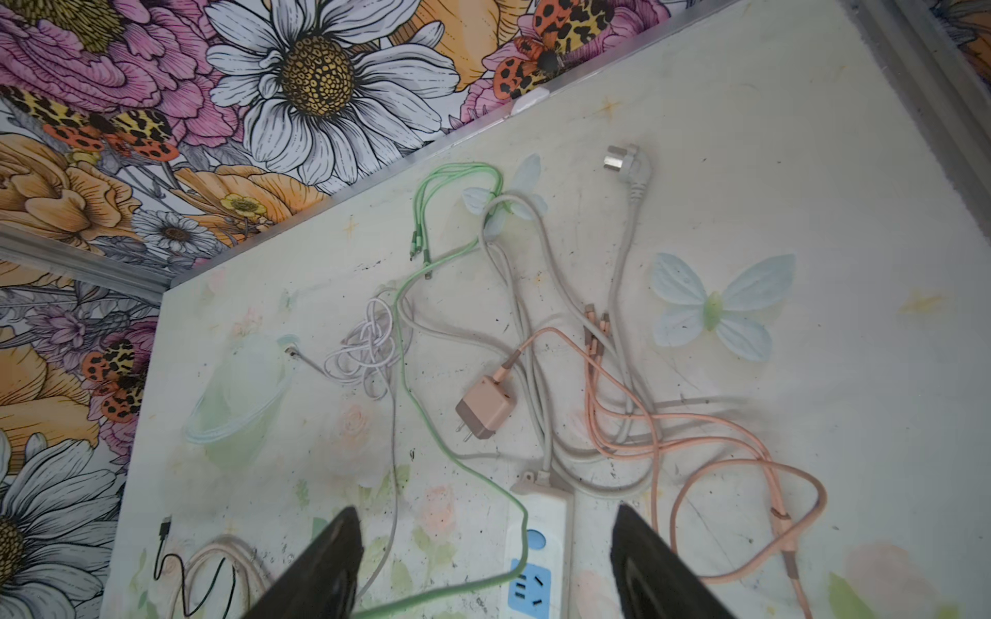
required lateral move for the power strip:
right
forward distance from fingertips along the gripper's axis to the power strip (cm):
9
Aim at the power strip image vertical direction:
down
